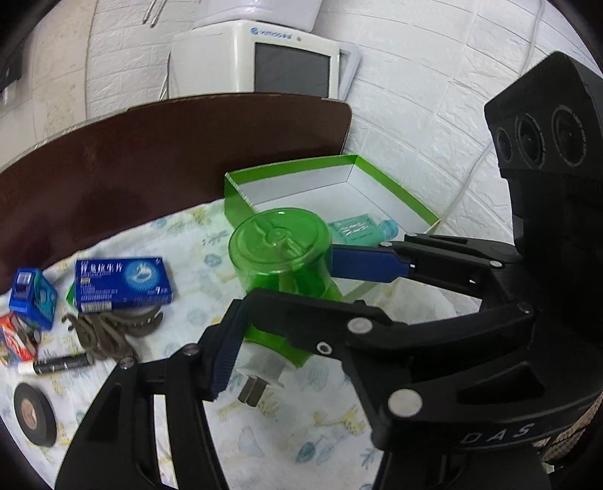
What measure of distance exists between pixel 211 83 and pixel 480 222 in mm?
480

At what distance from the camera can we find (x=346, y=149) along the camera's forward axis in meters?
0.434

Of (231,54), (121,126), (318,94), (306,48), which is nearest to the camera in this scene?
(121,126)

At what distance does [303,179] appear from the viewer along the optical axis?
371 millimetres

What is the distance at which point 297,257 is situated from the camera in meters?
0.087

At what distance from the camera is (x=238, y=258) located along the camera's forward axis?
0.293 ft

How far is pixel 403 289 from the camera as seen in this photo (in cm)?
29.7

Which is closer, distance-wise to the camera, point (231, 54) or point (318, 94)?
point (231, 54)

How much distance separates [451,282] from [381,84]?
383 mm

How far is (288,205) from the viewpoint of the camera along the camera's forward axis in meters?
0.358

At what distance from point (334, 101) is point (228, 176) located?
0.684 feet

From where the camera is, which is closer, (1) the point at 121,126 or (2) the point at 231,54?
(1) the point at 121,126

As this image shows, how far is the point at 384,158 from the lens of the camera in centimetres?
38.3

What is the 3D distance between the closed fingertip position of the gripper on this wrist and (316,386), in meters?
0.113

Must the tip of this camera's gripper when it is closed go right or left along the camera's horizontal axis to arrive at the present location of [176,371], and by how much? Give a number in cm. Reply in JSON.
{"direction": "left", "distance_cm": 4.0}

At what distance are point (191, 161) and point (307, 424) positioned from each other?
0.302 m

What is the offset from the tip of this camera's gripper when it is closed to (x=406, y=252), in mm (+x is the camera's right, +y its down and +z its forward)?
(54, -32, -19)

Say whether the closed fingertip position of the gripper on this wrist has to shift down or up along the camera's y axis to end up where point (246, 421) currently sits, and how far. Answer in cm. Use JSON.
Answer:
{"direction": "down", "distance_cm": 11.4}

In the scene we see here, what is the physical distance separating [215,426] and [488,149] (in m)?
0.465

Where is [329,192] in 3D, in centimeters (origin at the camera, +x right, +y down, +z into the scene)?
(4.9, -10.0, 41.5)

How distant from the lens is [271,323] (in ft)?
0.257

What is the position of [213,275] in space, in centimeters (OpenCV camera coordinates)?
(-10.0, 3.2, 24.6)

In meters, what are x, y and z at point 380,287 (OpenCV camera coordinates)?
(0.102, 0.053, 0.290)

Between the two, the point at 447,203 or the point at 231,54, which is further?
the point at 447,203

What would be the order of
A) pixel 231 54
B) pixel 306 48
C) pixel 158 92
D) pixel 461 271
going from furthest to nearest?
1. pixel 158 92
2. pixel 306 48
3. pixel 231 54
4. pixel 461 271

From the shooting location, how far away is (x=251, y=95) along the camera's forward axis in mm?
227

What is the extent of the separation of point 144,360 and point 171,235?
15.9 centimetres
